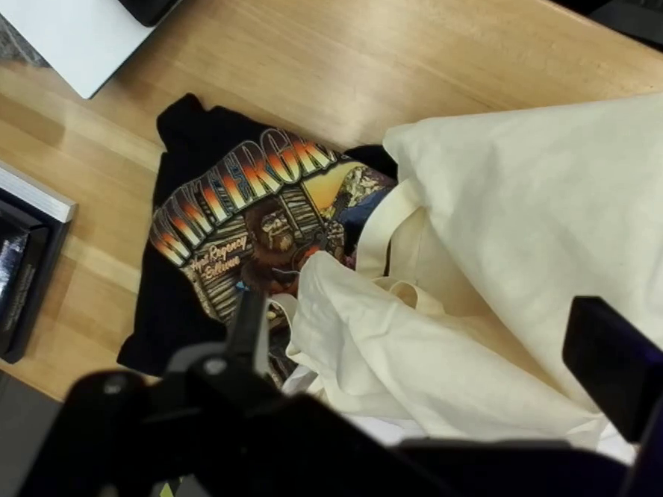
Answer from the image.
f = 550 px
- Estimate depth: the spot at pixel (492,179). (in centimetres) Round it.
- Roughly 35 cm.
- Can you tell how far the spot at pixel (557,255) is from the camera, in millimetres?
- Roughly 320 mm.
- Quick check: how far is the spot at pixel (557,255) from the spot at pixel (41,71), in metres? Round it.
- Roughly 0.49 m.
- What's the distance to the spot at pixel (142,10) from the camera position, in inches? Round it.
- Roughly 18 in.
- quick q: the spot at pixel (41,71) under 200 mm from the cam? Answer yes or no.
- No.
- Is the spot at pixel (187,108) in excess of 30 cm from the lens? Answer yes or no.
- Yes.
